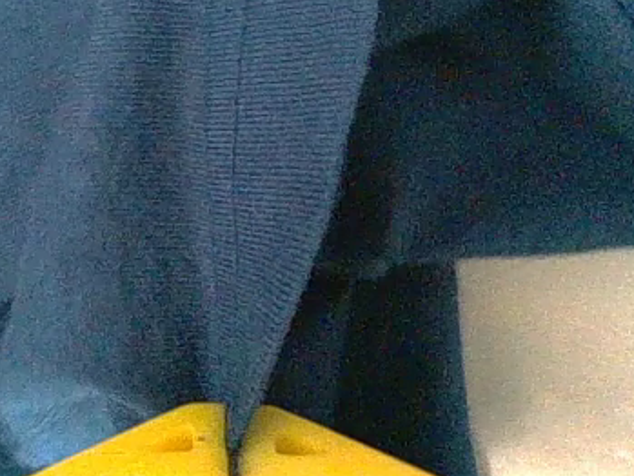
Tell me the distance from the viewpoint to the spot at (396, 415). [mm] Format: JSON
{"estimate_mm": 128}
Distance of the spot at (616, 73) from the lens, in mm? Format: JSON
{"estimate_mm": 99}
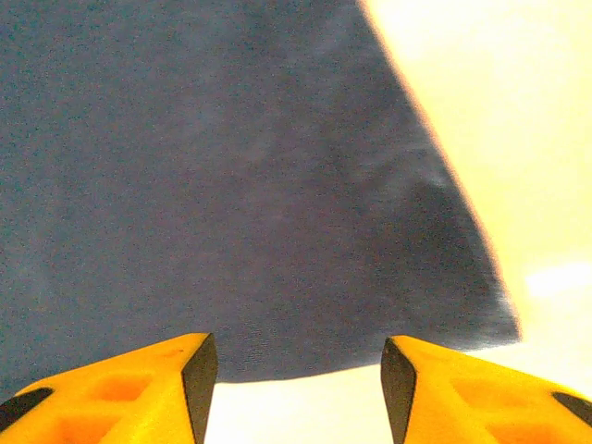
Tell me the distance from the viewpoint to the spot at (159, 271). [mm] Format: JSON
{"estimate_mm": 159}
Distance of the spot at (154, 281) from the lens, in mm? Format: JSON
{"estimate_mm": 162}
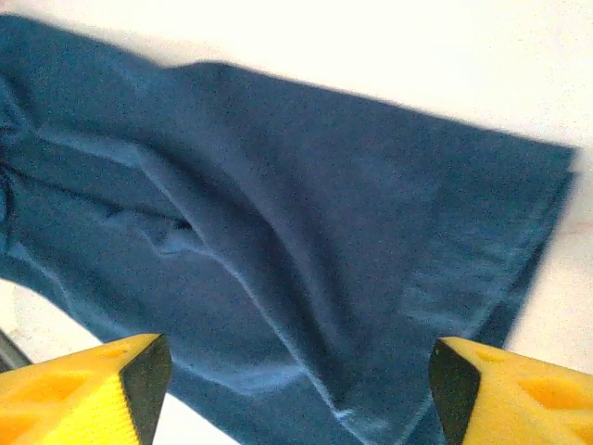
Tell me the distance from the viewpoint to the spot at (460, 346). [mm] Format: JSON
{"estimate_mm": 83}
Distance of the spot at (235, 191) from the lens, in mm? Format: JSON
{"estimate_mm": 184}
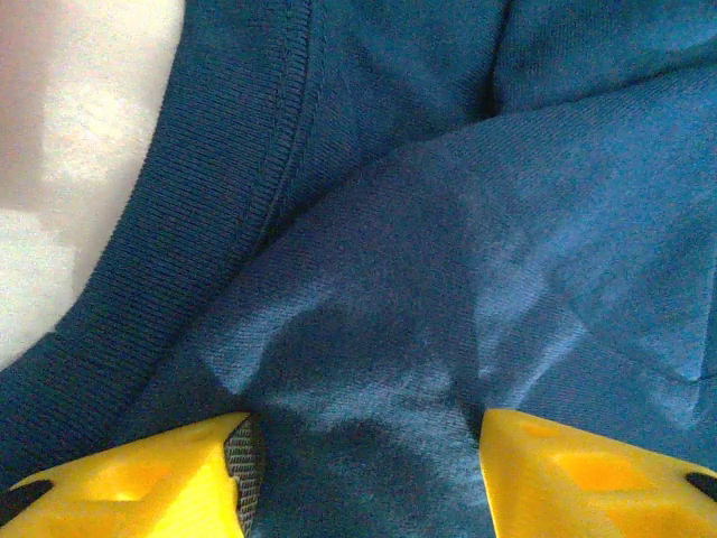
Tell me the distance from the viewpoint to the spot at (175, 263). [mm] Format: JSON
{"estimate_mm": 80}
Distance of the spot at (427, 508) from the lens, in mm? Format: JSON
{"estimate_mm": 94}
